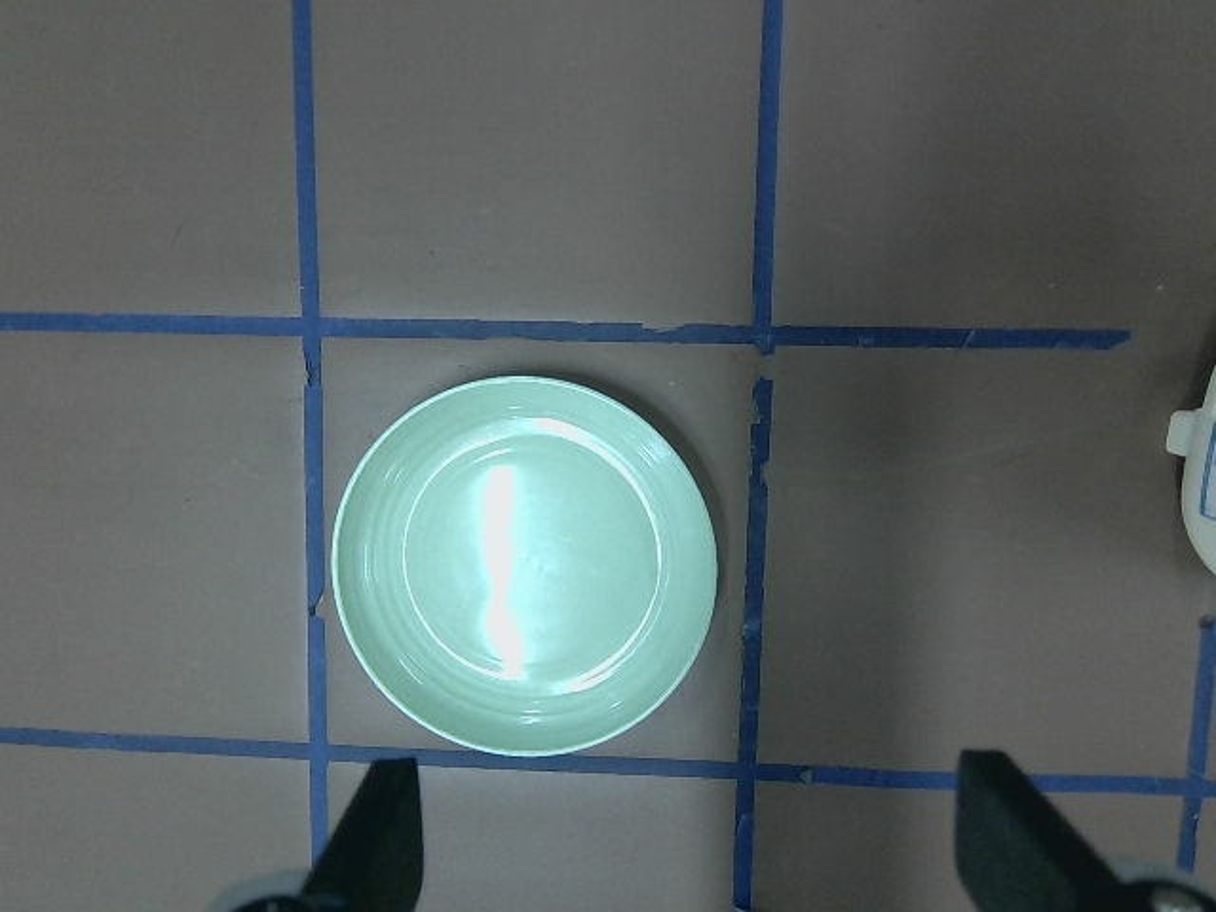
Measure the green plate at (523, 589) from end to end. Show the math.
Actual span ≈ 20.7 cm
Opposite edges: (331, 566), (717, 566)
Span in pixels = 717 - 331 = 386 px
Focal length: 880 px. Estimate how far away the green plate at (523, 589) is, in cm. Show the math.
Distance from the camera = focal length · actual span / span in pixels = 880 · 20.7 / 386 = 47.2 cm
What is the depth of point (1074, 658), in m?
0.47
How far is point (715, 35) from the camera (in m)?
0.45
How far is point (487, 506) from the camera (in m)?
0.48
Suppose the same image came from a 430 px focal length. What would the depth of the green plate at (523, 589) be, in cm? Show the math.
Distance from the camera = focal length · actual span / span in pixels = 430 · 20.7 / 386 = 23.1 cm
